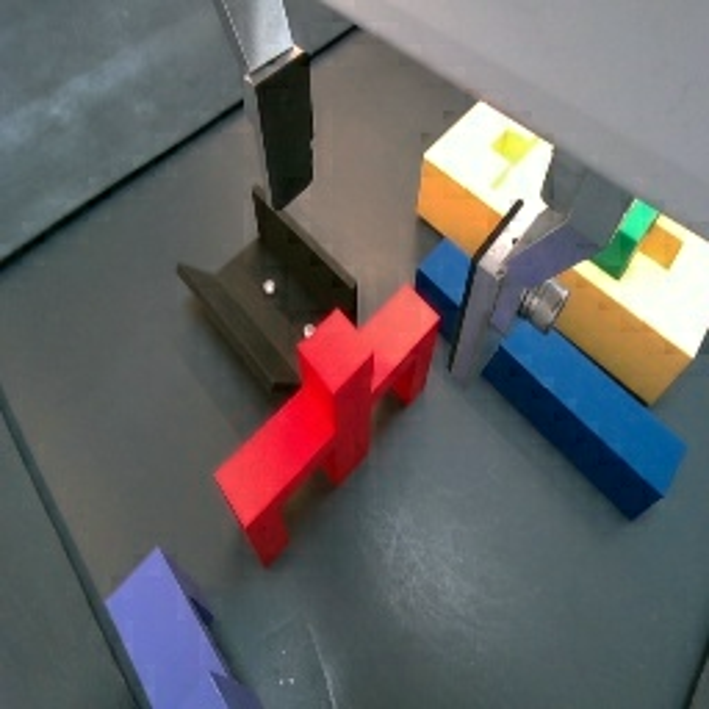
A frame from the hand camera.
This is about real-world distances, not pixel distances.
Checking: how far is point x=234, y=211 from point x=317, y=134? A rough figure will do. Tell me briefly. Looks like 12 cm.
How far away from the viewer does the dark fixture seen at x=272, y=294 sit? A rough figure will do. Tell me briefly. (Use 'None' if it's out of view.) Looks like 37 cm.
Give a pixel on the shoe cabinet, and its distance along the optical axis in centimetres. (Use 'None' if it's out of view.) None
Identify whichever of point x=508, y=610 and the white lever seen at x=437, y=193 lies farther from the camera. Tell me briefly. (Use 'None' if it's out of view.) None
